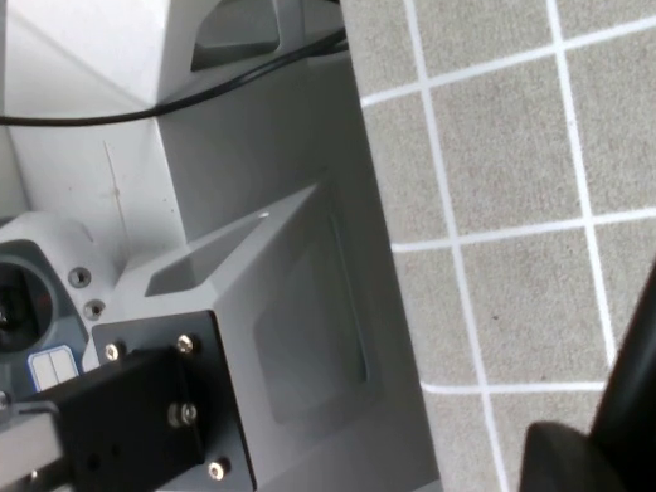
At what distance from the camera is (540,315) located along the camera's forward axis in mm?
168

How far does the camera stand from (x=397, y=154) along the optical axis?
0.585 ft

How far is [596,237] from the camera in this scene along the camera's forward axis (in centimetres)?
16.2

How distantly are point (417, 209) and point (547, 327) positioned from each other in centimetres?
3.9

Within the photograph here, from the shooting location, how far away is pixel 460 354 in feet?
0.578

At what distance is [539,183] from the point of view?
0.166 meters

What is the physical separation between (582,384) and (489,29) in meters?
0.079

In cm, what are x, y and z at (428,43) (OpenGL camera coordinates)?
(2.2, 4.5, -17.3)

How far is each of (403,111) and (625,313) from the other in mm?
65

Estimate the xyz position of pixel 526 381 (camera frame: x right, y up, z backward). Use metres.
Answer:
(0.044, -0.030, -0.170)

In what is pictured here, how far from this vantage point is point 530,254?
0.168 metres

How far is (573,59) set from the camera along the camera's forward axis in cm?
16.0

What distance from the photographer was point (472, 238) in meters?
0.173

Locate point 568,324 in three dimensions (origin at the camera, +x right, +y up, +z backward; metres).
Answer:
(0.051, -0.017, -0.166)

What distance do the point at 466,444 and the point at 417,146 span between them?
7.0 cm

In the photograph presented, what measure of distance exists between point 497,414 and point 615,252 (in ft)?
0.145

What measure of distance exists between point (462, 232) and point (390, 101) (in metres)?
0.034

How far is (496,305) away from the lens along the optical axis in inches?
6.76
